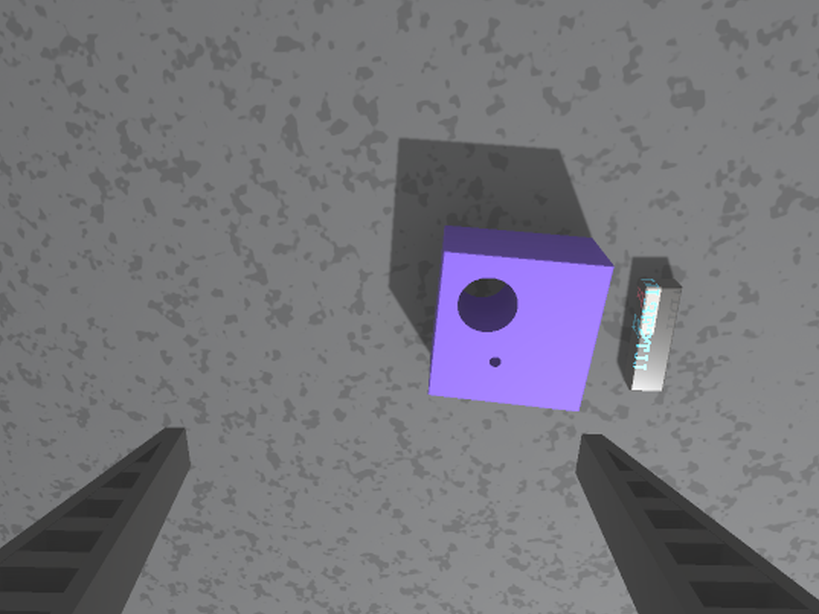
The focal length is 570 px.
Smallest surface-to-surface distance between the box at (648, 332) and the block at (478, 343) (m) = 0.030
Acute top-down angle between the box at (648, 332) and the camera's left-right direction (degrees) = 89
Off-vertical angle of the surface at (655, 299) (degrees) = 89
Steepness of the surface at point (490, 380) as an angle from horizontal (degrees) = 0
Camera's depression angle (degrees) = 66
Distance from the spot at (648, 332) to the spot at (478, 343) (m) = 0.099
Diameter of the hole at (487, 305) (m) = 0.030
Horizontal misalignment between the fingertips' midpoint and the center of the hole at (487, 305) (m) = 0.045
